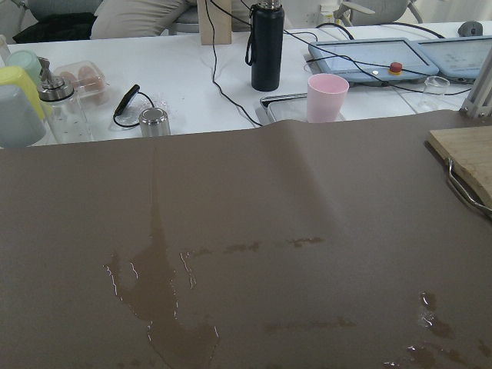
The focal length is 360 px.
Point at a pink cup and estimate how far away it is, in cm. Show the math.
Pixel: (327, 88)
Opposite edges: (307, 98), (344, 98)
Span in the image = 344 - 307 = 37 px
True span ≈ 6.7 cm
Distance = focal length · true span / span in the image = 360 · 6.7 / 37 = 65.2 cm
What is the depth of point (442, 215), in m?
0.454
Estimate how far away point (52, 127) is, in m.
0.585
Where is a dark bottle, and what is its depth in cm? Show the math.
Pixel: (267, 13)
Opposite edges: (249, 44), (282, 46)
Span in the image = √((282 - 249)² + (46 - 44)²) = 33 px
True span ≈ 7.6 cm
Distance = focal length · true span / span in the image = 360 · 7.6 / 33 = 82.9 cm
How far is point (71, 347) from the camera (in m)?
0.332
